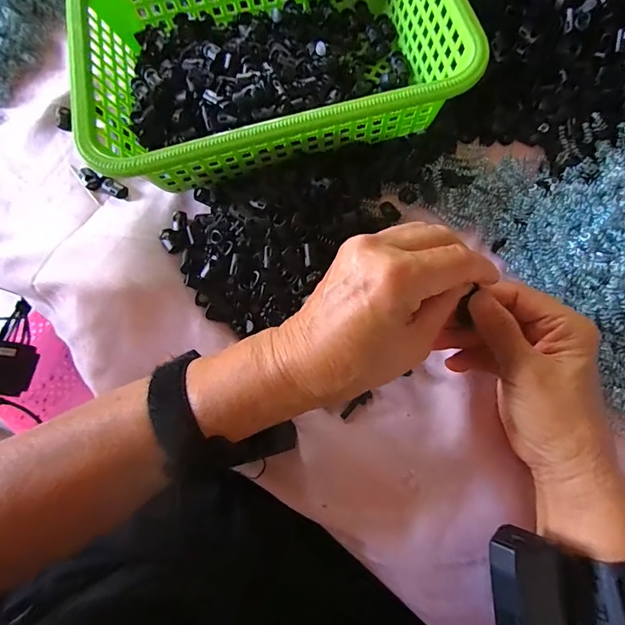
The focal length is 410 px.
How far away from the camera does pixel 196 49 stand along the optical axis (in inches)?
13.99

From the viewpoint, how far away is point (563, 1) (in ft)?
1.008

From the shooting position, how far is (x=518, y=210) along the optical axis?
12.63 inches

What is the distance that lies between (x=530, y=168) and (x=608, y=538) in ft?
0.894

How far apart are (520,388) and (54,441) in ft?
0.828

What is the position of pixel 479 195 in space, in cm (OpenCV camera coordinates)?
(14.0, -9.8, 33.2)

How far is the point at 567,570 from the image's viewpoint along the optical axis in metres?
0.219

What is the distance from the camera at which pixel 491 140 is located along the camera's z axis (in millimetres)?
355

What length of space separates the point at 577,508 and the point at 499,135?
29.7 centimetres

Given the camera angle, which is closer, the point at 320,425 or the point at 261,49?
the point at 320,425

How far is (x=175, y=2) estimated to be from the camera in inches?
14.61

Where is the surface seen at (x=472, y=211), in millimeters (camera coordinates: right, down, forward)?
(133, -84, 331)

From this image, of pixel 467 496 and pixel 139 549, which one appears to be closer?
pixel 467 496

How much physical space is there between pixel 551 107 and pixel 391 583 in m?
0.386

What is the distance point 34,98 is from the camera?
41.9cm

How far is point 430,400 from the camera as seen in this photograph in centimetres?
30.3

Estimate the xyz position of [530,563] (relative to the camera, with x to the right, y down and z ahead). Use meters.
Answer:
(0.114, 0.129, 0.217)

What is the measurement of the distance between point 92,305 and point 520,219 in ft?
1.116

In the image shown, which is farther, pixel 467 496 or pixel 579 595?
pixel 467 496

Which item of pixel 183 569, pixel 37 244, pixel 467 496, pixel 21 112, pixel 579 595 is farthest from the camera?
pixel 21 112

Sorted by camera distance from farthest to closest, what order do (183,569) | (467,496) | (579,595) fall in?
1. (183,569)
2. (467,496)
3. (579,595)

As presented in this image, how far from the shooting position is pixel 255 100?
313 millimetres

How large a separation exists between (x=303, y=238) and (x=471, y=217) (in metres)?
0.142
